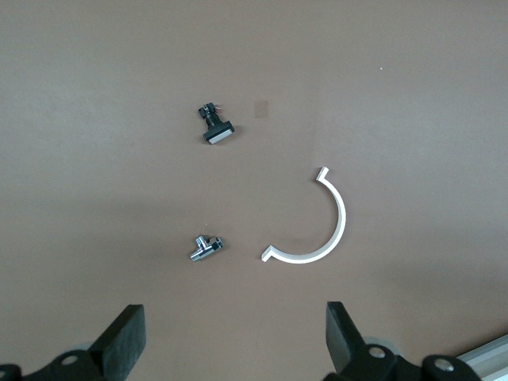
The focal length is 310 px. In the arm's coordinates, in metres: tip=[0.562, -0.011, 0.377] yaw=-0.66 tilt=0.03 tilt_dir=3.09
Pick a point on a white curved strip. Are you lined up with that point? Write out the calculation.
White curved strip: at (272, 252)
Spot straight below the gripper: (256, 206)
Offset right in the image ≈ 0.027 m
Offset up in the image ≈ -0.080 m
Image right, in the arm's axes = (cos(yaw), sin(yaw)) = (cos(-0.66), sin(-0.66)) = (0.790, -0.613)
Image up, in the arm's axes = (-sin(yaw), cos(yaw)) = (0.613, 0.790)
Move = offset right · image right + offset up · image up = 0.027 · (0.790, -0.613) + (-0.080) · (0.613, 0.790) = (-0.028, -0.080) m
Goal = tip + move = (0.562, -0.011) + (-0.028, -0.080) = (0.534, -0.091) m
Distance to move = √((-0.028)² + (-0.080)²) = 0.085 m
Lined up (within 0.02 m)? 0.085 ≥ 0.02, so no
